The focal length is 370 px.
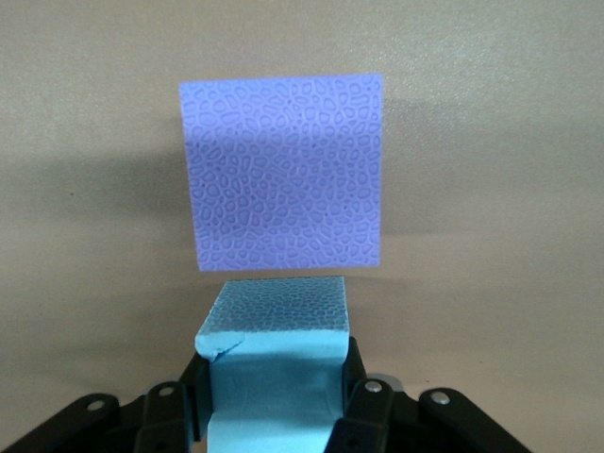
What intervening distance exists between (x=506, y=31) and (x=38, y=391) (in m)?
0.291

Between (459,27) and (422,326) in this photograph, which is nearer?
(459,27)

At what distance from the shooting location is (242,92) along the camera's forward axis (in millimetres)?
103

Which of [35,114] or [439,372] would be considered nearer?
[35,114]

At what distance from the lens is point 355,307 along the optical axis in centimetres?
18.4

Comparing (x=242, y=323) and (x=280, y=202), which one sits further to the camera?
(x=242, y=323)

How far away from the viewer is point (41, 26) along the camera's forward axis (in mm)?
153

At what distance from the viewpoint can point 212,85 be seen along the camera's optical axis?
102 mm

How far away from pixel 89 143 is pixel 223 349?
0.111 m

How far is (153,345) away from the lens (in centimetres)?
19.1

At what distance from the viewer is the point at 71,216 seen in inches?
6.83

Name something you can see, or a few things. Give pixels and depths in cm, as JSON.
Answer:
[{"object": "blue block", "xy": [276, 363], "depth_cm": 13.7}, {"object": "purple block", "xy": [282, 171], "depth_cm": 11.1}]

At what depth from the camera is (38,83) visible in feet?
0.520

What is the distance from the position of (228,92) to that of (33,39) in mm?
115

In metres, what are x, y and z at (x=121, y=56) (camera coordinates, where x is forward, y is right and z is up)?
(0.155, -0.079, 0.074)

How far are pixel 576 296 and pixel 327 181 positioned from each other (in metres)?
0.155

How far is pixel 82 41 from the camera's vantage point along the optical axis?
0.154 metres

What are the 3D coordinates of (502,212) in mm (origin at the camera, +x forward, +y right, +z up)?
(171, 93, 7)
